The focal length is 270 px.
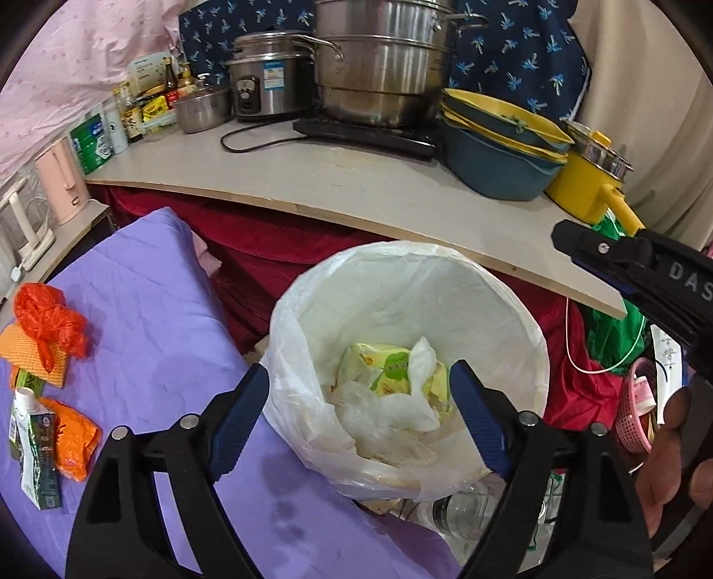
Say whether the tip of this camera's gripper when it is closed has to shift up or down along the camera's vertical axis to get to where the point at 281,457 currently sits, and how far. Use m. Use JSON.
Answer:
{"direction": "down", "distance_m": 0.100}

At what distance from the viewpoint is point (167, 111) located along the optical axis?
2.125ft

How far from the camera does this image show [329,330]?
32.8 cm

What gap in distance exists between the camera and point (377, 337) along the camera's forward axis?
0.40 metres

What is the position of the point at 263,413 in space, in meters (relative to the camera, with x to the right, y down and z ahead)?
(-0.075, 0.100, 0.194)

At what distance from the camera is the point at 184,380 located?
213 millimetres

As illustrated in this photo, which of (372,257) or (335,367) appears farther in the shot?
(335,367)

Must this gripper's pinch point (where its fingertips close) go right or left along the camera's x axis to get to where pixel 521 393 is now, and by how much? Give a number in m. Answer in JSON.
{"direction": "right", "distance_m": 0.156}

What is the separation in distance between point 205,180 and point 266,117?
317 millimetres

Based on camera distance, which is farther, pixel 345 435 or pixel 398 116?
pixel 398 116

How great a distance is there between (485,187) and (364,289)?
0.25 metres

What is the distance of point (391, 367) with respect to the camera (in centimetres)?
37.5

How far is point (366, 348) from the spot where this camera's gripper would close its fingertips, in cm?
27.2

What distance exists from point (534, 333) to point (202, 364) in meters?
0.33

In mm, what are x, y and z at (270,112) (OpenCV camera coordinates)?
(-220, -445, 563)

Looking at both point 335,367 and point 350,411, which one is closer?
point 350,411

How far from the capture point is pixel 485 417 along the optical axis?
0.08 meters

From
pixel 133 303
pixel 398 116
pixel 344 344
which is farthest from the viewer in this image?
pixel 398 116

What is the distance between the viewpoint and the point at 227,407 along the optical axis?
0.254 ft

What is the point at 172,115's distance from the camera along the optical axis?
0.57 metres

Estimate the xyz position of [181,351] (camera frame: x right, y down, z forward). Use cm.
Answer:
(-17.8, 6.3, 23.2)

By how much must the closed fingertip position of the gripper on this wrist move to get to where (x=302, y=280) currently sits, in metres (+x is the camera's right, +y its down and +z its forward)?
(-0.049, -0.043, 0.115)

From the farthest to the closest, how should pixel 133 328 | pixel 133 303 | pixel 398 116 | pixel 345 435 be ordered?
1. pixel 398 116
2. pixel 133 303
3. pixel 133 328
4. pixel 345 435

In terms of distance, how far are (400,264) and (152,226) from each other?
402mm

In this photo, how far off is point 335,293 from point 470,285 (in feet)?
0.51

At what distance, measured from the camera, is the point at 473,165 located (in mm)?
363

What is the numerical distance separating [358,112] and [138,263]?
1.458 ft
